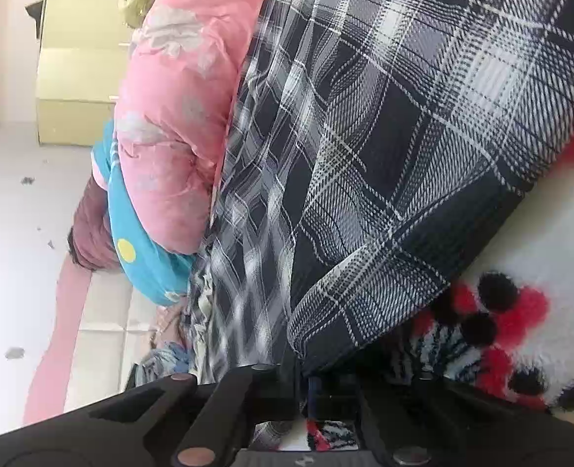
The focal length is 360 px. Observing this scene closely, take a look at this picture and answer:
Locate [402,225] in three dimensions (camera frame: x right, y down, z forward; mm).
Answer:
(32, -3, 98)

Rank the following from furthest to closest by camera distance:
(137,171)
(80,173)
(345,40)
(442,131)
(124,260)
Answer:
1. (80,173)
2. (124,260)
3. (137,171)
4. (345,40)
5. (442,131)

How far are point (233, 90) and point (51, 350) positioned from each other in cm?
116.1

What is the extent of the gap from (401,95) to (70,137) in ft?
8.888

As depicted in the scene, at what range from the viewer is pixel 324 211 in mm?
136

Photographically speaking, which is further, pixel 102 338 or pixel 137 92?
pixel 102 338

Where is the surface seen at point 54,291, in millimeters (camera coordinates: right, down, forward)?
(-1020, 232, 1369)

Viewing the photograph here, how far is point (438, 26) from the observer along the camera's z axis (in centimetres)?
8.7

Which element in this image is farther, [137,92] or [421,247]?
[137,92]

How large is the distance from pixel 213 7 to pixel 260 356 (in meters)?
0.509

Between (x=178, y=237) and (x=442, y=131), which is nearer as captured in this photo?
(x=442, y=131)

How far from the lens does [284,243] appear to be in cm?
19.6

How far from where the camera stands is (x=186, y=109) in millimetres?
569

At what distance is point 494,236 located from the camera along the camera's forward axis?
80mm

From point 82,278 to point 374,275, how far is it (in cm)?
158.0

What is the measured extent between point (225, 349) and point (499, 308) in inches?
11.49

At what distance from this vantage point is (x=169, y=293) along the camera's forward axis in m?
0.794

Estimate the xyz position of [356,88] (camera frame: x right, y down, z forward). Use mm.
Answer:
(26, -56, 132)

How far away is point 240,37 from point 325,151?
18.50 inches

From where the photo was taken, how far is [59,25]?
67.22 inches

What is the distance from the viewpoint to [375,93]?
12.0 cm

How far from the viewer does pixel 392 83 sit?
10.9 centimetres

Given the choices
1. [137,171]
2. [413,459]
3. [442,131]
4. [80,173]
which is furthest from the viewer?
[80,173]
